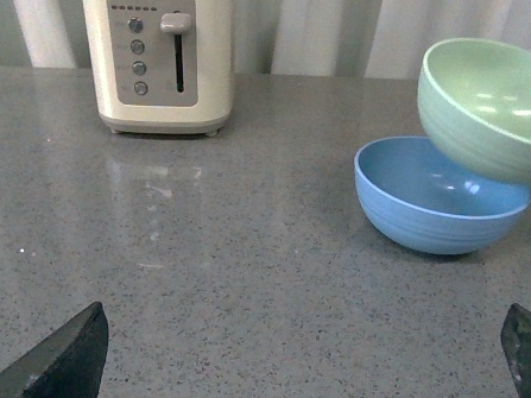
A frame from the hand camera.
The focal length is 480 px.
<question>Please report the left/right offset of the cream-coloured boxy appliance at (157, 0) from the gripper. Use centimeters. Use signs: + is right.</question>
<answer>-10.2</answer>
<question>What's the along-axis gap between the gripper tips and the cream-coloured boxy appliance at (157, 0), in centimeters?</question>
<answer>41.8</answer>
